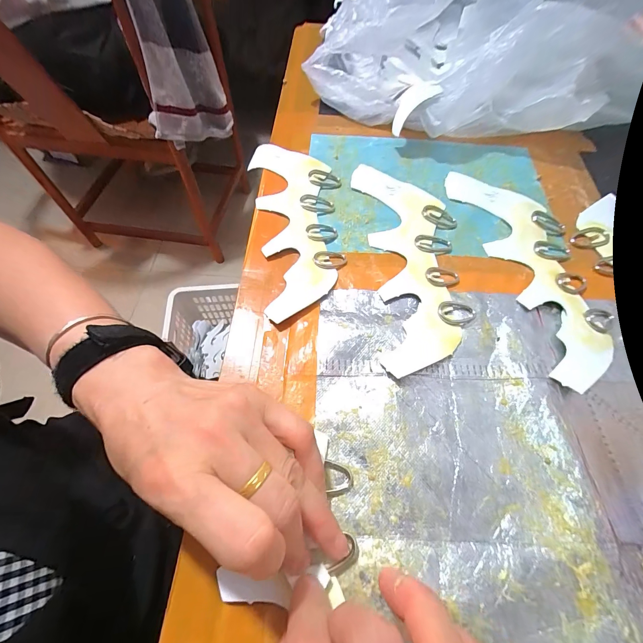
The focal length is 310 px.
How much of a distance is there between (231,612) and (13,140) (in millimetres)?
1283

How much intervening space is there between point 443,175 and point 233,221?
1.633 m

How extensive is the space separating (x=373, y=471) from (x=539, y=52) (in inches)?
16.80

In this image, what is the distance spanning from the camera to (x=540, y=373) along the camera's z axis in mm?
217

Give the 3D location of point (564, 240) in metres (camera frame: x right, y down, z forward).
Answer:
(0.221, -0.073, 0.284)

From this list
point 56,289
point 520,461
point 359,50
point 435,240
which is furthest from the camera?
point 359,50

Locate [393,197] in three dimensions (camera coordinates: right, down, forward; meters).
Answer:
(0.071, -0.123, 0.309)

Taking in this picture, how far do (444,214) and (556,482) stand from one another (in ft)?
0.747

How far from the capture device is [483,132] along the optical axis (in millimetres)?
357

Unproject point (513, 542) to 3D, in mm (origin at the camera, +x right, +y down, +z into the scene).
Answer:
(106, 121, 172)

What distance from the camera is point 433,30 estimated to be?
0.445 metres

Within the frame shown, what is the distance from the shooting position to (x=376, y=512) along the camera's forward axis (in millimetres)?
179

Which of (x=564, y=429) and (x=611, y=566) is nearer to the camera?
(x=611, y=566)

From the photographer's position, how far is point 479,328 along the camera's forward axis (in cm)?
23.6

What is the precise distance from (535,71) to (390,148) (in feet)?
0.536

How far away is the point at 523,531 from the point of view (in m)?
0.174

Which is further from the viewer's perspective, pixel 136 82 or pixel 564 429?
pixel 136 82

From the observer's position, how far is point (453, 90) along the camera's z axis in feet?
1.006

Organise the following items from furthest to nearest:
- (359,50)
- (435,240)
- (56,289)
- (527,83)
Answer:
(359,50)
(527,83)
(435,240)
(56,289)

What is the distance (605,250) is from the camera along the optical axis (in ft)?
0.911

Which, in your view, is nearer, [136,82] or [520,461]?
[520,461]

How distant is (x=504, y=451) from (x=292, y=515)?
5.57 inches

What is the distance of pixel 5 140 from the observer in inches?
34.51
